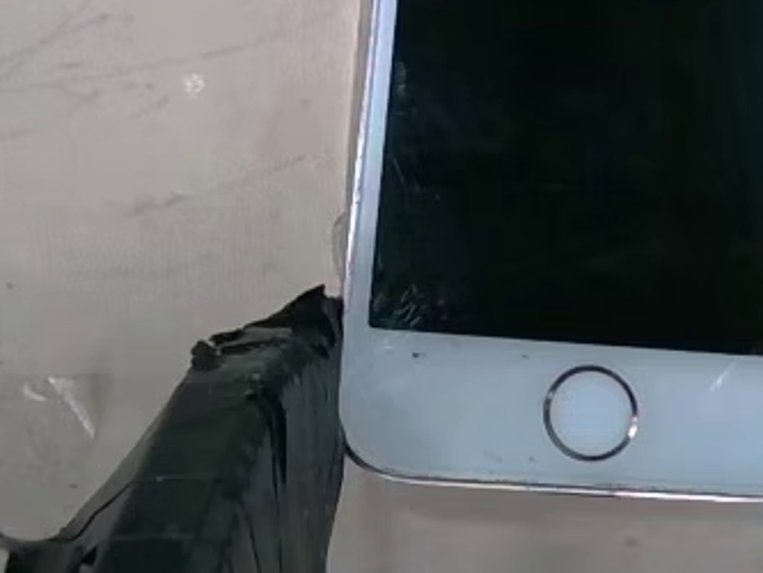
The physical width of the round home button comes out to 1.0 cm.
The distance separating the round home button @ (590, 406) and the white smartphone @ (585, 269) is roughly 1.5 cm.
